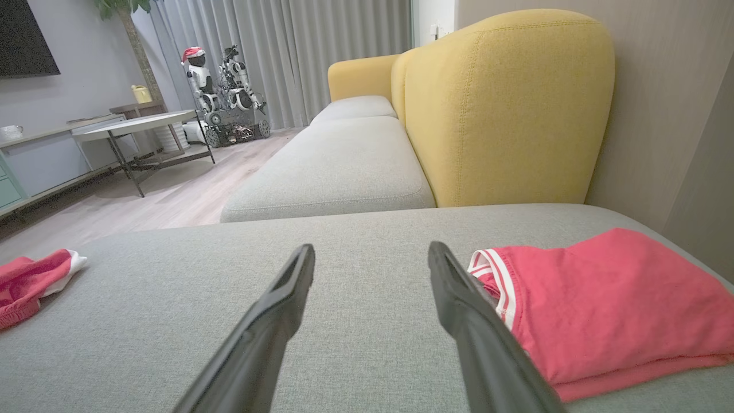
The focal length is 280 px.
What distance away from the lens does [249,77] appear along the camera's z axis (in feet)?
11.648

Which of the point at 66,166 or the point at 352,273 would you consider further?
the point at 66,166

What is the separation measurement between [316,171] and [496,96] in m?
0.484

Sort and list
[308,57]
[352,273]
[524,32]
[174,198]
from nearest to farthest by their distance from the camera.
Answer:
1. [352,273]
2. [524,32]
3. [174,198]
4. [308,57]

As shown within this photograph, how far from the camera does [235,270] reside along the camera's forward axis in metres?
0.391

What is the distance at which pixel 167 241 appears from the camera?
1.696ft

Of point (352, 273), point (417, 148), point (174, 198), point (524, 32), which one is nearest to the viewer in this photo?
point (352, 273)

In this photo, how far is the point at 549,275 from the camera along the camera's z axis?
278 mm

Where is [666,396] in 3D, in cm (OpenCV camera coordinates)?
(23.7, 13.2, 20.7)

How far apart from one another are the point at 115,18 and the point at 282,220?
3981 mm

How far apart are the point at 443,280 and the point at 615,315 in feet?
0.800

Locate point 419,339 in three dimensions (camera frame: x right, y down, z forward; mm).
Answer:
(50, 106, 270)

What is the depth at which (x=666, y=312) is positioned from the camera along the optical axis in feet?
0.763

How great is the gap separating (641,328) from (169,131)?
3785 mm

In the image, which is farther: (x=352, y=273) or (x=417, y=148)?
(x=417, y=148)

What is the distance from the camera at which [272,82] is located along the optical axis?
3577 millimetres

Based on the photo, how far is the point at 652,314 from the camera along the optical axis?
9.13 inches

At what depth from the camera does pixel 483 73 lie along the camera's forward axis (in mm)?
508

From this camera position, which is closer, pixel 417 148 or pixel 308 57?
pixel 417 148

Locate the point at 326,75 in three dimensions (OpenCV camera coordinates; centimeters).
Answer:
(-51.2, -194.3, 353.0)

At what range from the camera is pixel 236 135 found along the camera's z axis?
10.592 ft

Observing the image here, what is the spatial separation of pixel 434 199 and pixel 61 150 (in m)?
2.700

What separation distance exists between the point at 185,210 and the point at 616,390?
75.42 inches
